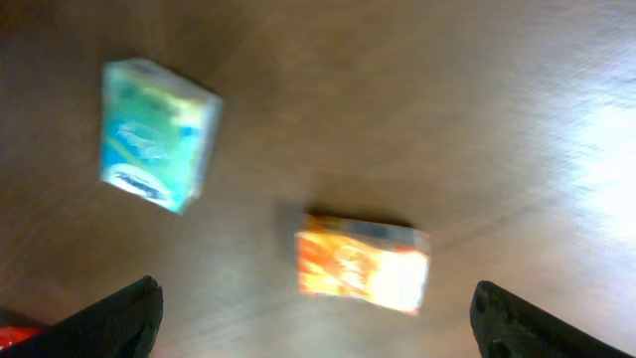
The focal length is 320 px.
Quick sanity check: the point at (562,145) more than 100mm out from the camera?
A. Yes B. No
A
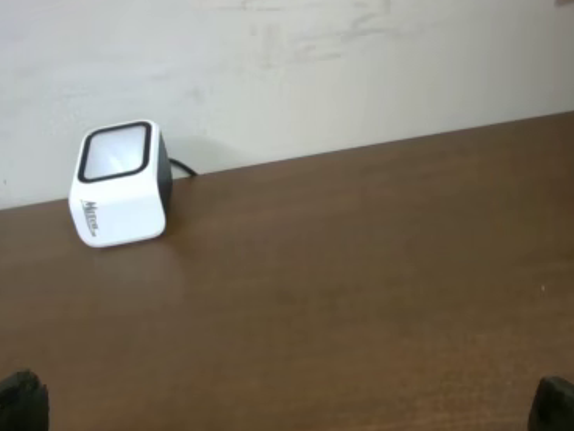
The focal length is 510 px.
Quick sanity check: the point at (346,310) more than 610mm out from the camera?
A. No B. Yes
A
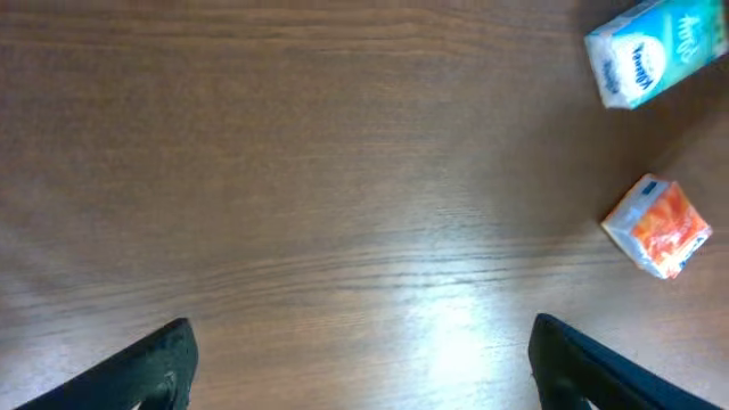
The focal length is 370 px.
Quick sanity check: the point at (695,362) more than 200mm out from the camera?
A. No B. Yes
B
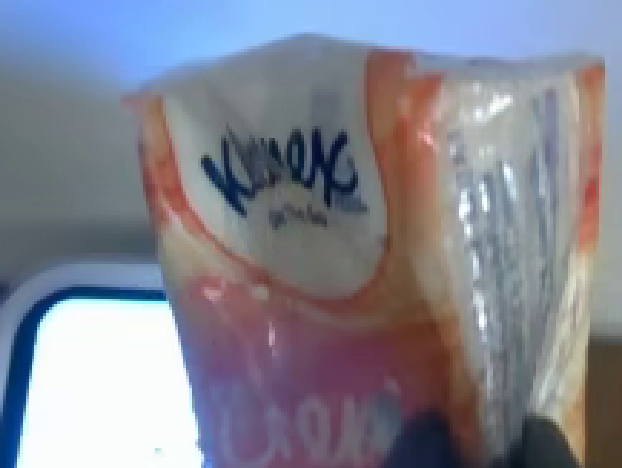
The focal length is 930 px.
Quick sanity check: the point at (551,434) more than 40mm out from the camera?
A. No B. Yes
B
